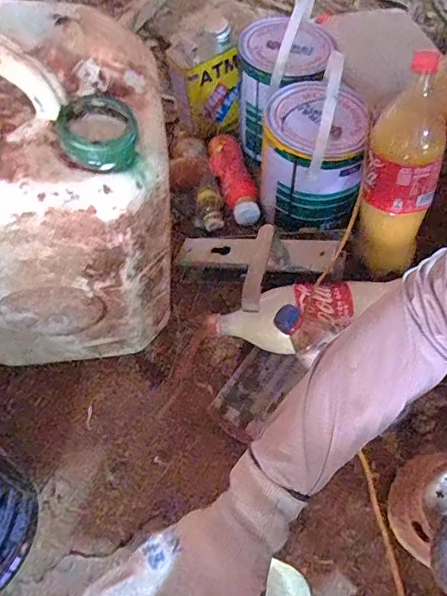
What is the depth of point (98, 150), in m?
0.376
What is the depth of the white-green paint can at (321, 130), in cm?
68.8
